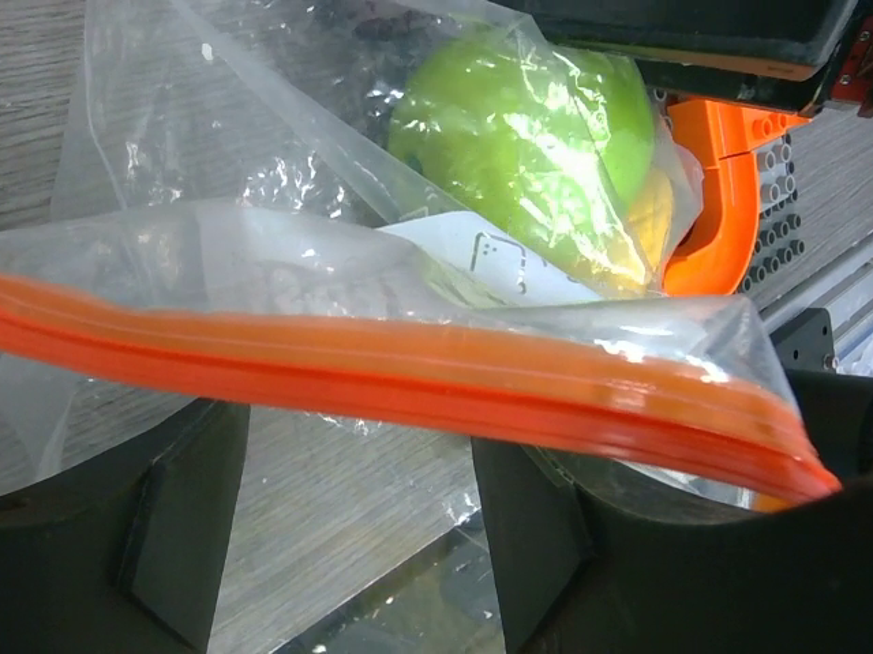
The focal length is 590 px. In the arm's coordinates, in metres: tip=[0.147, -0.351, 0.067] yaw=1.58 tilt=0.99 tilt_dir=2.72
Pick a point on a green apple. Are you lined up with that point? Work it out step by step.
Green apple: at (521, 121)
Going straight down, the gripper lands at: (354, 400)
Error right in the picture: about 0.055 m
Error up in the picture: about 0.078 m
Picture right, in the arm's axes = (cos(yaw), sin(yaw)) = (cos(1.58), sin(1.58)) = (-0.009, 1.000)
Picture up, in the arm's axes = (-sin(yaw), cos(yaw)) = (-1.000, -0.009)
Move = error right * picture right + error up * picture up = 0.055 * (-0.009, 1.000) + 0.078 * (-1.000, -0.009) = (-0.078, 0.054) m
Goal = tip + move = (0.147, -0.351) + (-0.078, 0.054) = (0.069, -0.297) m
Distance to move = sqrt((-0.078)^2 + 0.054^2) = 0.095 m
Lined up (within 0.02 m)? 0.095 >= 0.02, so no
